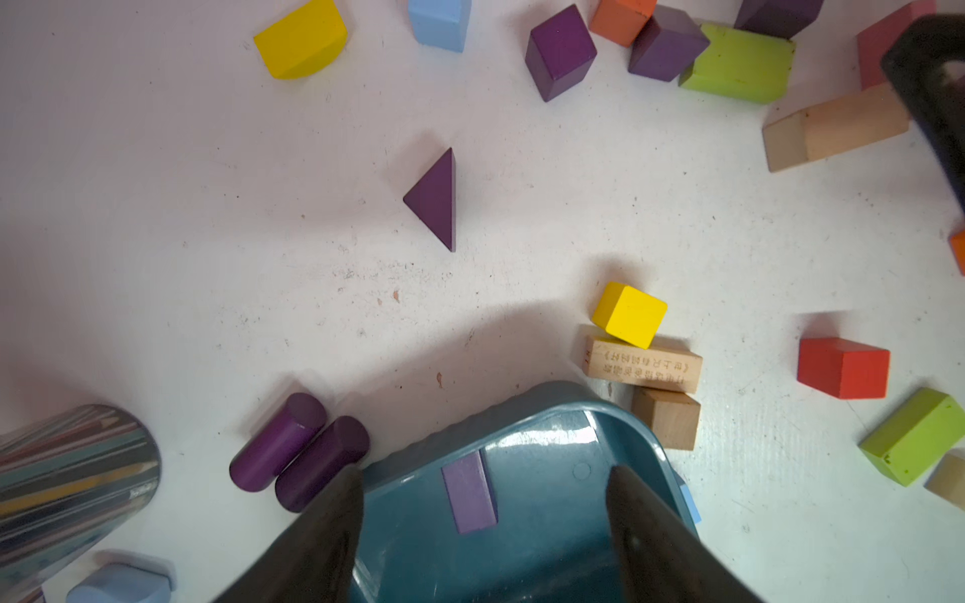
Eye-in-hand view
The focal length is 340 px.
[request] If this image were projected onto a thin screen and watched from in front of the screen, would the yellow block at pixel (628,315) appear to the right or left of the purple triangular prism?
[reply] right
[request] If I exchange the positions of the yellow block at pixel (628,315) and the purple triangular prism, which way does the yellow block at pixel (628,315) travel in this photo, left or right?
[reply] left
